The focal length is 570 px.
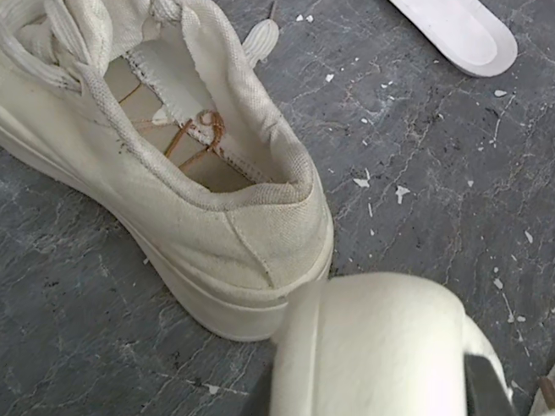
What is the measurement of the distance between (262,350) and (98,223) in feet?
0.347

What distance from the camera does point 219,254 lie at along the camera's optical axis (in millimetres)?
257

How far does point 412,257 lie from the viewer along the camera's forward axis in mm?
323

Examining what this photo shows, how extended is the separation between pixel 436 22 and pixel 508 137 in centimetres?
9.7

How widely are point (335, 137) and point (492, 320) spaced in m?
0.134

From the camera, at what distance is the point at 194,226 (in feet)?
0.828

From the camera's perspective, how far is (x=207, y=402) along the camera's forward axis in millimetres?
290

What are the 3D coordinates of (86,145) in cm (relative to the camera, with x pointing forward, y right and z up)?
(26.8, -8.2, 2.8)

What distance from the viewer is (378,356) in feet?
0.270

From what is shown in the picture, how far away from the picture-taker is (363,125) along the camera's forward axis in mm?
359

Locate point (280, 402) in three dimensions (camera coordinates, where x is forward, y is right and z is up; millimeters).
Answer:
(84, 1, -24)

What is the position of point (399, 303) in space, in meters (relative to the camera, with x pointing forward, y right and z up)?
(0.087, 0.019, -0.013)

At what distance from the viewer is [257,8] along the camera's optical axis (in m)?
0.398

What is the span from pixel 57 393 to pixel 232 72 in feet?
0.497

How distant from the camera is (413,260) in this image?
0.321 metres

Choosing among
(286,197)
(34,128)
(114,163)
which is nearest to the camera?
(286,197)

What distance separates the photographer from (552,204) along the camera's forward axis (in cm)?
34.0

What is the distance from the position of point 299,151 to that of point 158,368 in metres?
0.118

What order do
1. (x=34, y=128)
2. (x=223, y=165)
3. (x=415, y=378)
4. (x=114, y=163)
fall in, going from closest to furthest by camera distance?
1. (x=415, y=378)
2. (x=114, y=163)
3. (x=34, y=128)
4. (x=223, y=165)

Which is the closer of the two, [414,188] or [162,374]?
[162,374]

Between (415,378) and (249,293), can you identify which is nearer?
(415,378)

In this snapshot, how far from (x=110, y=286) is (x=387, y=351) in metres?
0.247

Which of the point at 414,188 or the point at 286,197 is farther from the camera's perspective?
the point at 414,188
